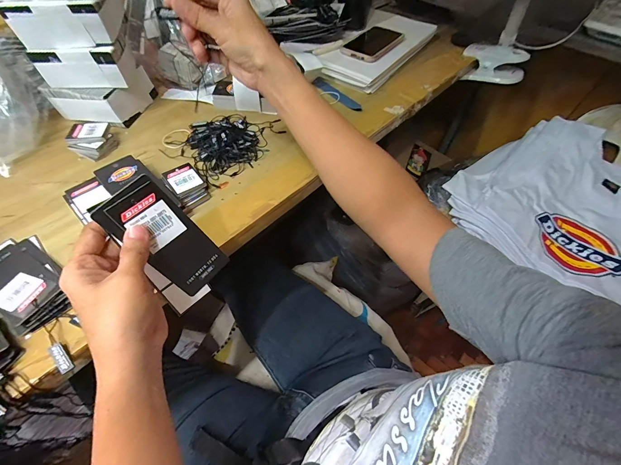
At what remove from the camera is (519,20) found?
562mm

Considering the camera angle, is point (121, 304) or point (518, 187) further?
point (518, 187)

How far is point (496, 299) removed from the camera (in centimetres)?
21.6

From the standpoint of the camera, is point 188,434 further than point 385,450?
Yes

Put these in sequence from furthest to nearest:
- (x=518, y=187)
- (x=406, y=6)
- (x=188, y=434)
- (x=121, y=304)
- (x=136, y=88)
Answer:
(x=406, y=6)
(x=518, y=187)
(x=136, y=88)
(x=188, y=434)
(x=121, y=304)

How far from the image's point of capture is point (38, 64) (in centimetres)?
38.8

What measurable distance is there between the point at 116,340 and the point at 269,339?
313mm

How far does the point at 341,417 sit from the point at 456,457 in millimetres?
155

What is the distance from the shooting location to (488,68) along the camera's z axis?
2.136 ft

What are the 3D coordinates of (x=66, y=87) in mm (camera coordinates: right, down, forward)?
(-358, -213, 413)

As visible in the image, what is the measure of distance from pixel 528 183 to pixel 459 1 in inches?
19.65

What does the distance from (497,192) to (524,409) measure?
62.8cm

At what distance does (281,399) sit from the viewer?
0.408 metres

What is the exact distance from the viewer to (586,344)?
0.563ft

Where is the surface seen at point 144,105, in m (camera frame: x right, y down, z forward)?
(-0.280, -0.215, 0.475)

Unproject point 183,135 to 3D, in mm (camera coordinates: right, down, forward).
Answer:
(-199, -151, 440)

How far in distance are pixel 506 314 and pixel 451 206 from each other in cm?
54.9

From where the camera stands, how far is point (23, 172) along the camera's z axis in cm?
38.4

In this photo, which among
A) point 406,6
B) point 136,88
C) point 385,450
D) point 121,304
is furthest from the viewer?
point 406,6

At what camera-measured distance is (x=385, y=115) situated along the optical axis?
1.632 ft

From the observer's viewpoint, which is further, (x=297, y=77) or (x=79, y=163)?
(x=79, y=163)

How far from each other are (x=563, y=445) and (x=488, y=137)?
1.384 metres

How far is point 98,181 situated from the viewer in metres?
0.346
